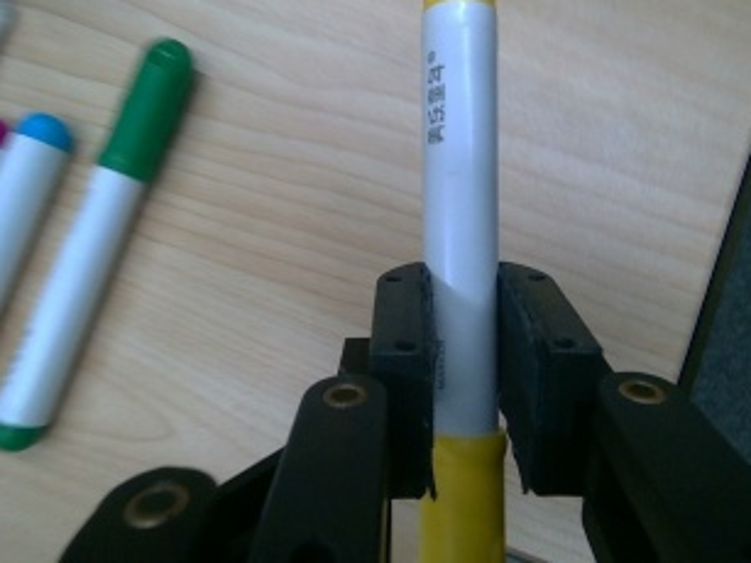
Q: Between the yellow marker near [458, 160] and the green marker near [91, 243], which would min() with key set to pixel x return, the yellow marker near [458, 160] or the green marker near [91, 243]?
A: The green marker
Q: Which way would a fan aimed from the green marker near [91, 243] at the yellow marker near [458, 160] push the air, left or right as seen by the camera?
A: Right
